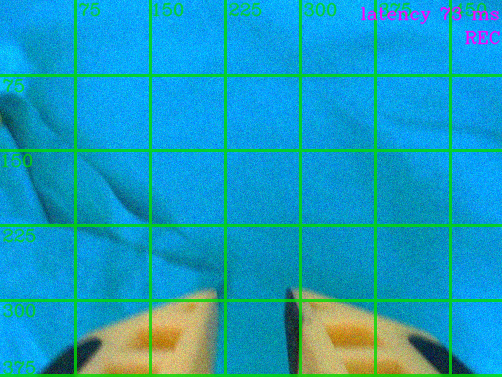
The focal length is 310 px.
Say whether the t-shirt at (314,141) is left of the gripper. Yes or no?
No
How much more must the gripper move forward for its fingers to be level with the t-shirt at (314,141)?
Around 4.2 centimetres
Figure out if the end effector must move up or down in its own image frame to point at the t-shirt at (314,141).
Up
